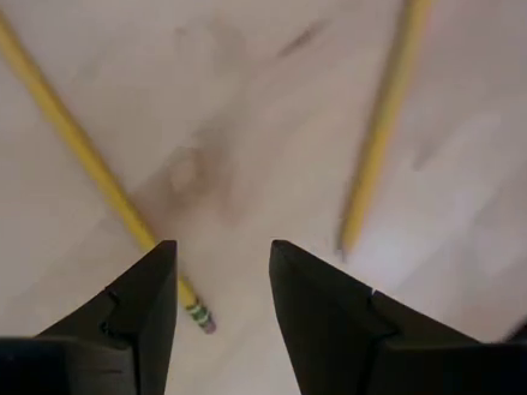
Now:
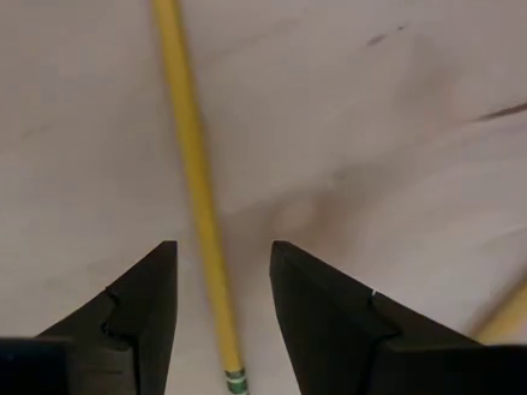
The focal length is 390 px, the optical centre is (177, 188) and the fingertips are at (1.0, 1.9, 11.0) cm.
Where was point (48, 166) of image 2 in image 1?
out of view
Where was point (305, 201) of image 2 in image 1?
[186, 159]
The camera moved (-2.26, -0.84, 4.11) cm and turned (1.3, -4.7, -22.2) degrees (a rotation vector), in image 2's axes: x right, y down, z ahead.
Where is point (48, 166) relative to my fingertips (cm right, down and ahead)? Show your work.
Same point in image 1: out of view, so can't triangulate
Estimated depth: about 12.8 cm
Right of the camera = (x - centre x) * depth / focal length = (48 - 177) * 12.8 / 390 = -4.2 cm
Down from the camera = (y - centre y) * depth / focal length = (166 - 188) * 12.8 / 390 = -0.7 cm
Offset = (right, down, depth) - fingertips = (-4.2, -0.7, 12.8) - (1.0, 1.9, 11.0) = (-5.2, -2.6, 1.8) cm
Between the fingers? no
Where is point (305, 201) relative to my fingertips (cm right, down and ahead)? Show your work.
Same point in image 1: (186, 159)
Lens distortion: small
Without the rotation = (186, 159) rotated by (-1.3, 4.7, 22.2) degrees = (226, 179)
Shift in x = 226 - 305 = -79 px
Pixels from centre = 226 - 177 = 49 px
Depth = (focal length * move right - pixels from centre * move ahead) / shift = (390 * (-2.26) - 49 * 4.11) / (-79) = (-881.4 - 201.39) / (-79) = -1082.79 / (-79) = 13.7 cm
Right of the camera = (x - centre x) * depth / focal length = (305 - 177) * 13.7 / 390 = 4.5 cm
Down from the camera = (y - centre y) * depth / focal length = (201 - 188) * 13.7 / 390 = 0.5 cm
Offset = (right, down, depth) - fingertips = (4.5, 0.5, 13.7) - (1.0, 1.9, 11.0) = (3.5, -1.4, 2.7) cm
Between the fingers? no
